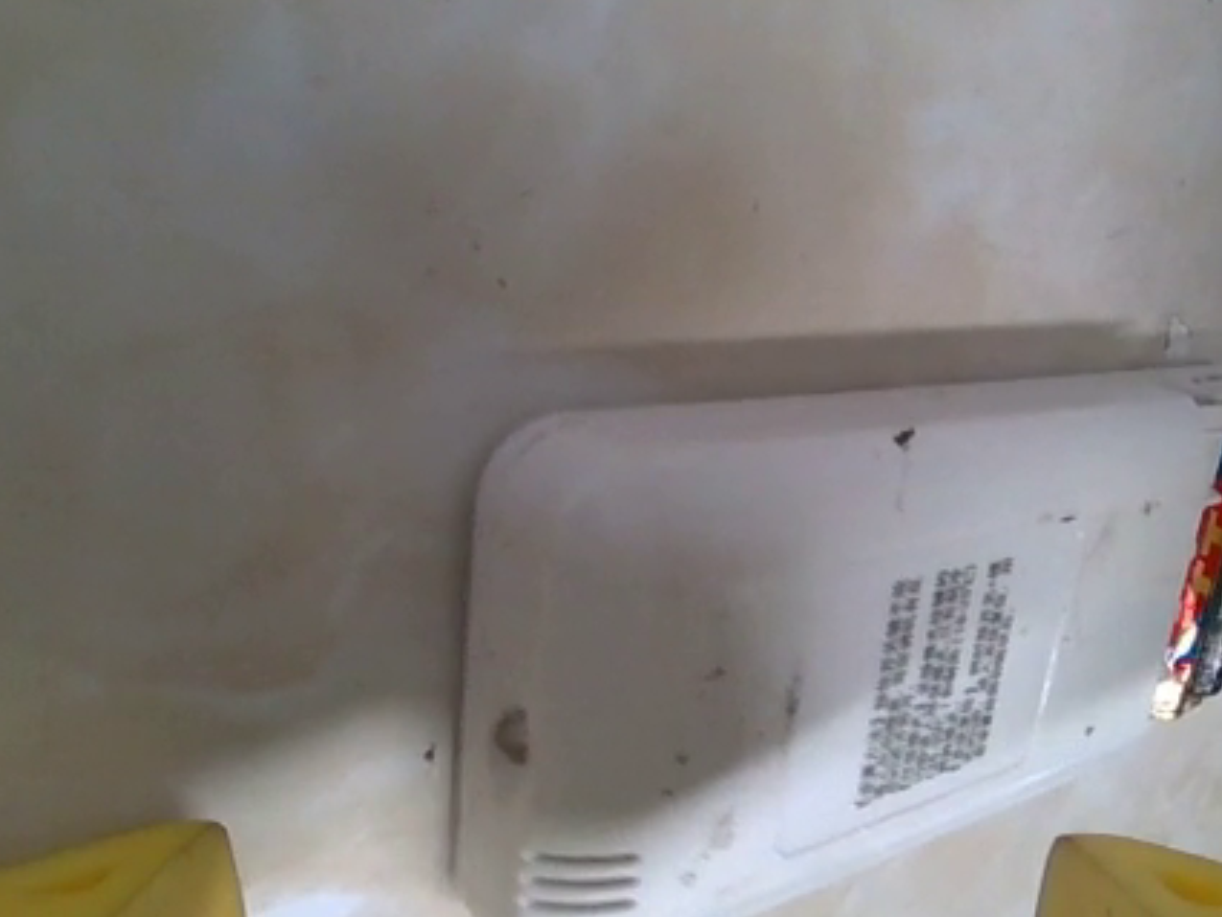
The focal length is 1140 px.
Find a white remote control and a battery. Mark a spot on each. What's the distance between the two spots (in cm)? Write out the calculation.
White remote control: pixel (708, 722), depth ≈ 10.1 cm
Battery: pixel (1217, 564), depth ≈ 15.1 cm
Difference across the image ≈ 7.2 cm
Depth difference = 15.1 - 10.1 = 5.0 cm
Total distance = sqrt(difference across the image^2 + depth difference^2) = sqrt(7.2^2 + 5.0^2) = 8.8 cm
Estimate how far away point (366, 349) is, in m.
0.091
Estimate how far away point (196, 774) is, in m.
0.093
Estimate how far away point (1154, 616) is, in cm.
14.2
